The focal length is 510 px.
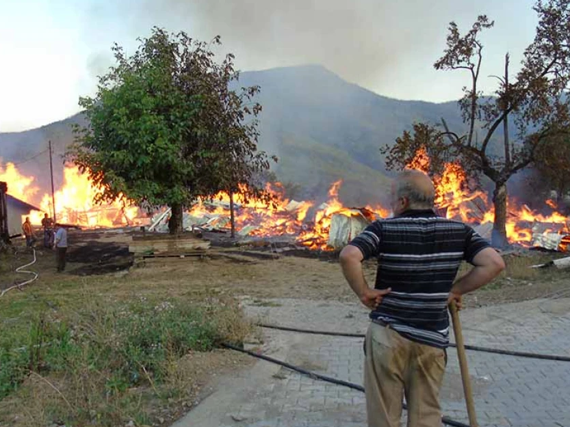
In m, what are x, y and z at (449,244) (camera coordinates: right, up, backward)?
(0.96, -0.18, -3.05)

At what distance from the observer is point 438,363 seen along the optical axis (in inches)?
122

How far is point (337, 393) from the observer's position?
496 cm

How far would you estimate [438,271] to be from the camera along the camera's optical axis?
3.06 metres

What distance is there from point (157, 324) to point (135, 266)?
967 centimetres

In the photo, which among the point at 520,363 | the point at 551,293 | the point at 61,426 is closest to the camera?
the point at 61,426

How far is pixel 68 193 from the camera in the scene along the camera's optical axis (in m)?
40.1

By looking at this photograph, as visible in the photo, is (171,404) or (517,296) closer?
(171,404)

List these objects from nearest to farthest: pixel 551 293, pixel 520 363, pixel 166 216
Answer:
pixel 520 363, pixel 551 293, pixel 166 216

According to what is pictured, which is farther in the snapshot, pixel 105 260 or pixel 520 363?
pixel 105 260

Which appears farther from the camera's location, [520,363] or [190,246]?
[190,246]

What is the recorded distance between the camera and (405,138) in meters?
17.0

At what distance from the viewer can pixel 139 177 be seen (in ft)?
49.8

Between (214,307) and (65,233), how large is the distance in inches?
405

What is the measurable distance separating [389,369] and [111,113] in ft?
45.8

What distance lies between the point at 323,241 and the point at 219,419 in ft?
53.2

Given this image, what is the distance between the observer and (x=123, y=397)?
15.4ft

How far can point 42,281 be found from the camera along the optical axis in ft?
45.5

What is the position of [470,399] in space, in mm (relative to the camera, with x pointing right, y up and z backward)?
(1136, -1145, -3207)

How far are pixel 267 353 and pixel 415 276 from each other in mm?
3595

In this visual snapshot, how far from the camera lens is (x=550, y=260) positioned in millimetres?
14148

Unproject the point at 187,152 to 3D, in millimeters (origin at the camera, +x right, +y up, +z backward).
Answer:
(-3111, 1935, -15992)

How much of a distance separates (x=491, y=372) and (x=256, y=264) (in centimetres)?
1067
